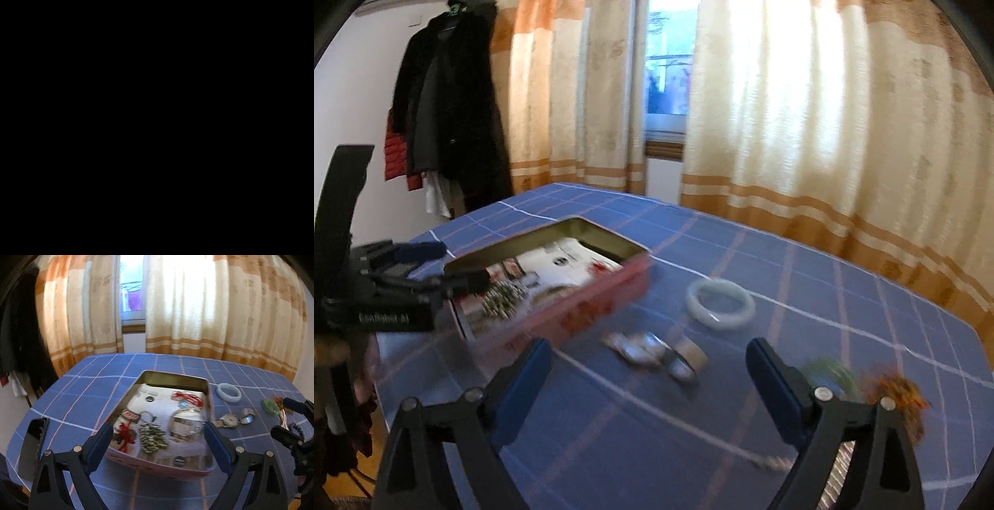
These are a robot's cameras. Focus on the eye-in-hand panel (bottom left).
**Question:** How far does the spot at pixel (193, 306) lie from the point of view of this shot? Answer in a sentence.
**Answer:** Measured from the camera, the spot at pixel (193, 306) is 59.1 cm away.

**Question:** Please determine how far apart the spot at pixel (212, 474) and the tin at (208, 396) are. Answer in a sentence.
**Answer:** Measured point to point, the spot at pixel (212, 474) and the tin at (208, 396) are 13.8 cm apart.

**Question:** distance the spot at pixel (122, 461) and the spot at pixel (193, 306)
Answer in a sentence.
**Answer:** The straight-line distance between the spot at pixel (122, 461) and the spot at pixel (193, 306) is 81.0 cm.

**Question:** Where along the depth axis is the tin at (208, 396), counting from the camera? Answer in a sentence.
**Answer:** Measured from the camera, the tin at (208, 396) is 21.0 cm away.

